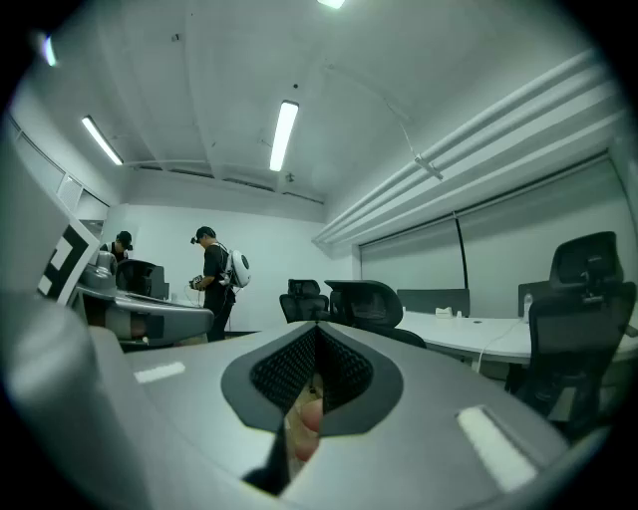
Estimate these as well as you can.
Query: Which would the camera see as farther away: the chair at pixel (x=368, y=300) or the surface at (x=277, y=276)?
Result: surface at (x=277, y=276)
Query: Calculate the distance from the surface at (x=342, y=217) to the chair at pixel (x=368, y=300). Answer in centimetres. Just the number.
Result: 175.0
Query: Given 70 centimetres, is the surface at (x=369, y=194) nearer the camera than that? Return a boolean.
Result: False
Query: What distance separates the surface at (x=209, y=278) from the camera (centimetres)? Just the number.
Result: 127.7
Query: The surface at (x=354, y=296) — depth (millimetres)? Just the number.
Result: 502
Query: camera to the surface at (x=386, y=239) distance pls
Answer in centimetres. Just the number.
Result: 217.1
